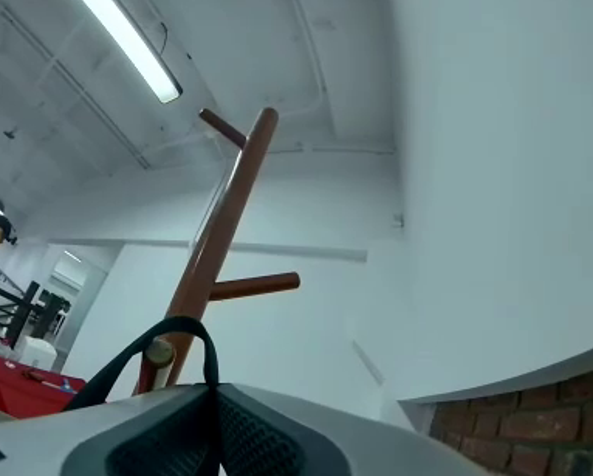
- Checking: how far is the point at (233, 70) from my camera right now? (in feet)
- Maybe 5.3 ft.
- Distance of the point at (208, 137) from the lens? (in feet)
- The camera is 6.5 ft from the point at (208, 137).
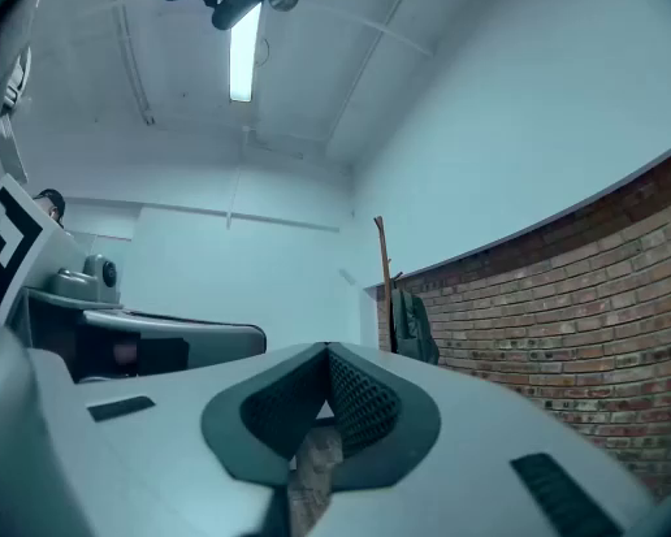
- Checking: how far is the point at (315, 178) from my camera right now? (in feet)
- Maybe 7.5 ft.
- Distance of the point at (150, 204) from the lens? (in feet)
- The camera is 5.1 ft from the point at (150, 204).
